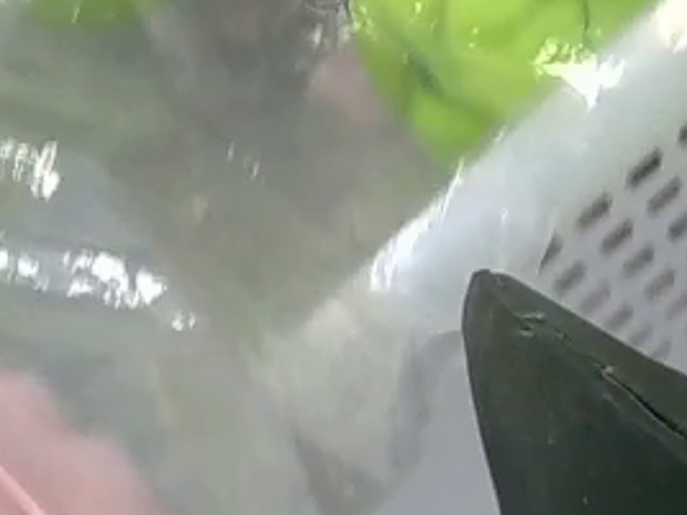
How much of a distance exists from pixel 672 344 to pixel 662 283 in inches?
1.26

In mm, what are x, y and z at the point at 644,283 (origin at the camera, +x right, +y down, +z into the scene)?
(56, 4, 200)

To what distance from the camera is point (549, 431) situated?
0.395 ft

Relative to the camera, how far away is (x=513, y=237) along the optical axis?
16.3 cm

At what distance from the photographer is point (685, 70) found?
15.6 cm

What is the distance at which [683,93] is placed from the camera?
0.521 feet

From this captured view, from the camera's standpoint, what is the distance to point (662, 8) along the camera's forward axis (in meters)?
0.154

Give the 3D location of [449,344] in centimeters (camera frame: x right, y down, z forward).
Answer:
(1.7, 1.4, 17.0)

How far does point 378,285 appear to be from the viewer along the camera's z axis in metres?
0.163

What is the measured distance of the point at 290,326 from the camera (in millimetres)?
168

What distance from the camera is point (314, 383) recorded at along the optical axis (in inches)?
6.57

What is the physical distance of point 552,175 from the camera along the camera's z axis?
0.159 metres

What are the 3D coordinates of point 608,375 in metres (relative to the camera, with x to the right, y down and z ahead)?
(0.026, 0.012, 0.107)
